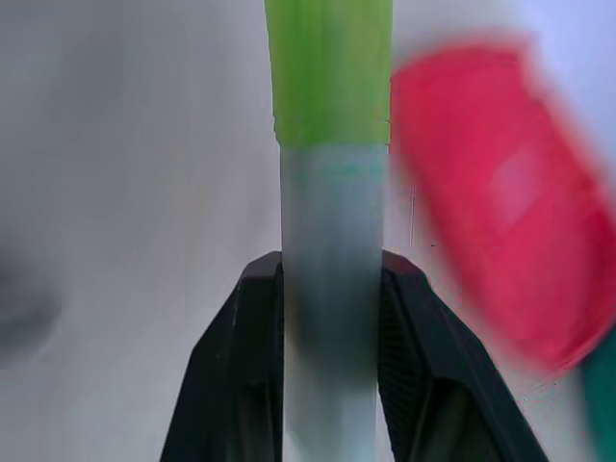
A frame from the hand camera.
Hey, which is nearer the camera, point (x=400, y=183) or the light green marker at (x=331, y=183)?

light green marker at (x=331, y=183)

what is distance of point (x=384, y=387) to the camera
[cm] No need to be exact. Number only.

8

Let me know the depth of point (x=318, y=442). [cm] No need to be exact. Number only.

9

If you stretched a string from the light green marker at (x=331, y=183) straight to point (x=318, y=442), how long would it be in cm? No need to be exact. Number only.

6

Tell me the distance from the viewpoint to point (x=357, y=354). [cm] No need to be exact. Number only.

8

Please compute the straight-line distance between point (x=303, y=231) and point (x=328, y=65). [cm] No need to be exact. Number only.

3

